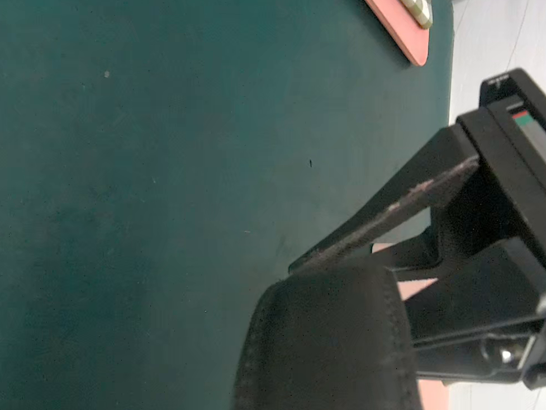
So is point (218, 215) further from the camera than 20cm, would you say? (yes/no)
Yes.

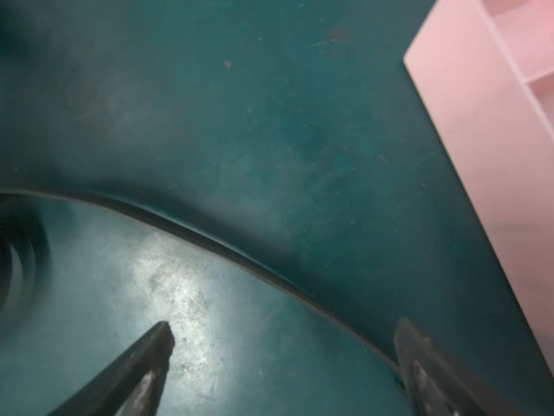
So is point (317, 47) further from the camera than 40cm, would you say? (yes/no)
No.

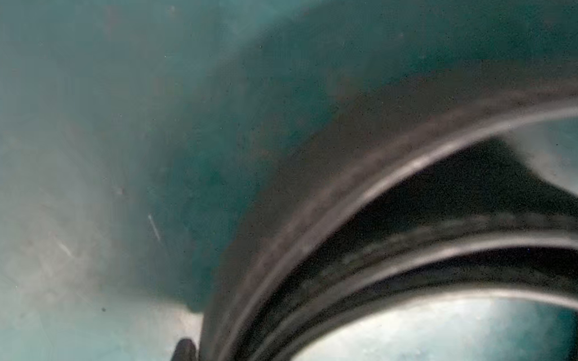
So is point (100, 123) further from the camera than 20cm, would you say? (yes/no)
No.

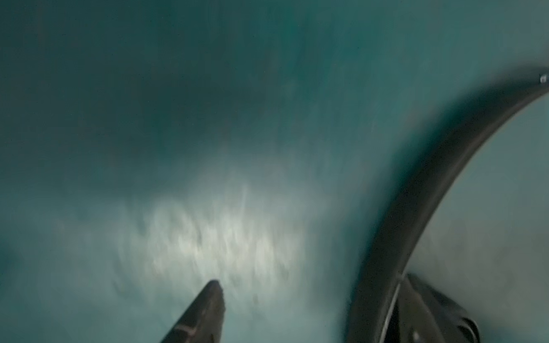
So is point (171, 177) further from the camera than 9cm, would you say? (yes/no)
Yes.

